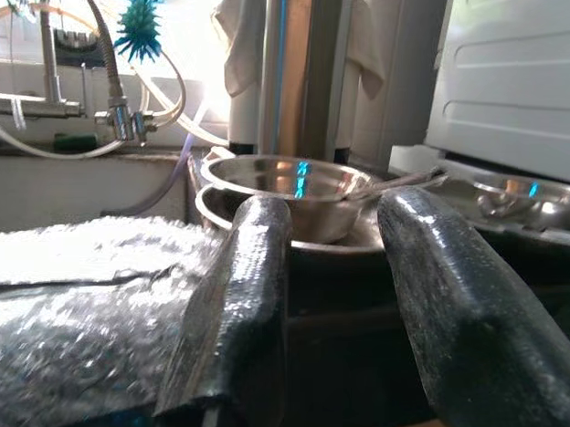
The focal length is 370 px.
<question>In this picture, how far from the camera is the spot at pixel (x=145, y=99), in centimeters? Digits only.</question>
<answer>60</answer>
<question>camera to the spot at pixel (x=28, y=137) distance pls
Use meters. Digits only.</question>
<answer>0.57</answer>
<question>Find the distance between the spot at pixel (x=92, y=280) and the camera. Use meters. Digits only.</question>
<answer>0.18</answer>
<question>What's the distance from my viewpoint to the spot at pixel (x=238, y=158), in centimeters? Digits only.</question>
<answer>33</answer>
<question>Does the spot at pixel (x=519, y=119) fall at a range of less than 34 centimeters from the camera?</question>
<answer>No.</answer>
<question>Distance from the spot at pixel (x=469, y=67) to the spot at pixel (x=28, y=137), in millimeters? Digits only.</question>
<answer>698</answer>
